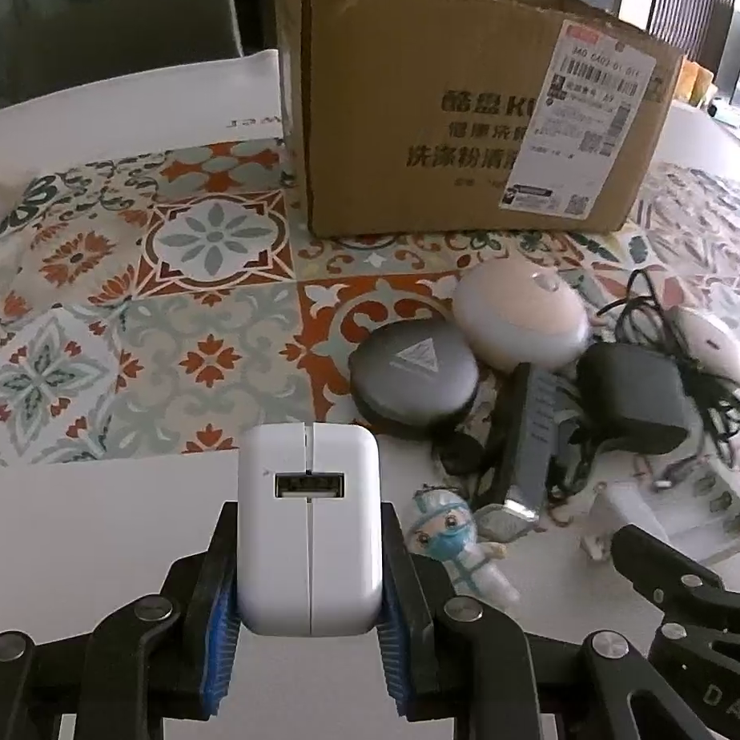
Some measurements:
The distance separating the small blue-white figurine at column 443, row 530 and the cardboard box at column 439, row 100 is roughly 205 millimetres.
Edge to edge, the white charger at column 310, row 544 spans 27 millimetres.
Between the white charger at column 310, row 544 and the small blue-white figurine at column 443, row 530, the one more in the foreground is the white charger.
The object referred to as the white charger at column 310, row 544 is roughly 42 millimetres long.
